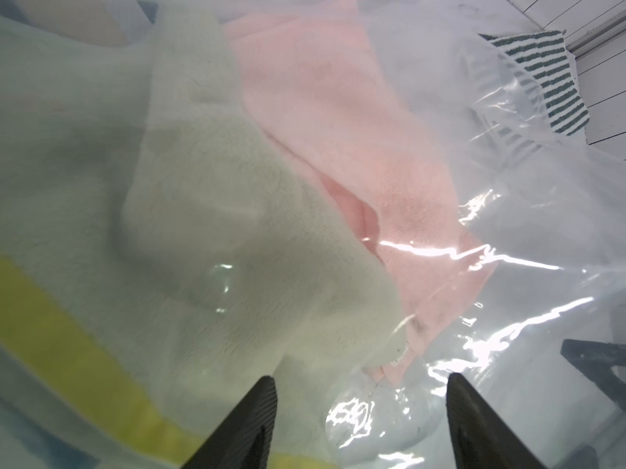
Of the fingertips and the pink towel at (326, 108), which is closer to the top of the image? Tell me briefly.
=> The pink towel at (326, 108) is closer to the top edge than the fingertips.
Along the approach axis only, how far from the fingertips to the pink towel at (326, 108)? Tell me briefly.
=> The axial distance from the jaws to the pink towel at (326, 108) is 17 cm.
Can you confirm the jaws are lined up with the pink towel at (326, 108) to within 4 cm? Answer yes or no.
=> no
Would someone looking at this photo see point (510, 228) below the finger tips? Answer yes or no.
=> No.
